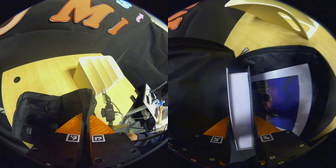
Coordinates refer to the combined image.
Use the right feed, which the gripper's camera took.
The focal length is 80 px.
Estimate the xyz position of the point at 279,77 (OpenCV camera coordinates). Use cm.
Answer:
(5.7, -1.5, 14.8)

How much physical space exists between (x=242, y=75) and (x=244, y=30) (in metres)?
0.343

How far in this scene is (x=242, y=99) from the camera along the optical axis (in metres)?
0.113

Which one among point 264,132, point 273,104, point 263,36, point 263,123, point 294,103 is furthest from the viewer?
point 263,36

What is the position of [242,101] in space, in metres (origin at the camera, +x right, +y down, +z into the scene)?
(-0.014, 0.030, 0.112)

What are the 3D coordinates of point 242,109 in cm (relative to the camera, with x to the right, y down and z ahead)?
(-1.3, 4.5, 10.9)

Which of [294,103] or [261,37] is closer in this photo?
[294,103]

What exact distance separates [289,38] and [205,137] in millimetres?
277

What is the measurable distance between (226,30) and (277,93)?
546mm

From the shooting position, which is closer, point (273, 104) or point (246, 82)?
point (246, 82)

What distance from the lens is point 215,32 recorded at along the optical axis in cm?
34.6

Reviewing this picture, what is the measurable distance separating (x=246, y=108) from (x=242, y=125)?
0.034 m

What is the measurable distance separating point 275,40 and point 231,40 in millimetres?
314

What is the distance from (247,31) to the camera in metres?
0.271

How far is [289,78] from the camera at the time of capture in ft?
0.433

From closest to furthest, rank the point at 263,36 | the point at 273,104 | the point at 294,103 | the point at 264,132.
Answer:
the point at 264,132
the point at 294,103
the point at 273,104
the point at 263,36

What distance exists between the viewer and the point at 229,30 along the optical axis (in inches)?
15.24

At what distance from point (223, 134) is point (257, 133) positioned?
0.043 metres

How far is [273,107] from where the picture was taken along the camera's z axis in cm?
15.7

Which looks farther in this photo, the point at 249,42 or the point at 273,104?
the point at 249,42

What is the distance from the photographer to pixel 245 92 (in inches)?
4.55

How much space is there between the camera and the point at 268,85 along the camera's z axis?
0.551ft

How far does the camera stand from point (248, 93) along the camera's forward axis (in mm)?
116
